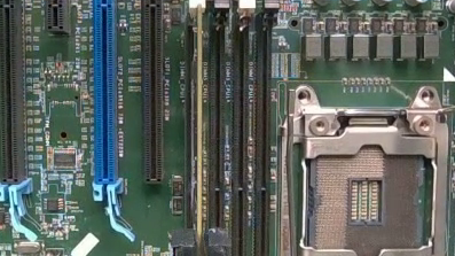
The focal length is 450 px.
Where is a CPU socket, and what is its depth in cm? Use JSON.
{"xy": [369, 214], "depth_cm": 20.2}
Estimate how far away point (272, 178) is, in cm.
20.2
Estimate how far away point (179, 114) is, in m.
0.202
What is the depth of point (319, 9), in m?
0.200
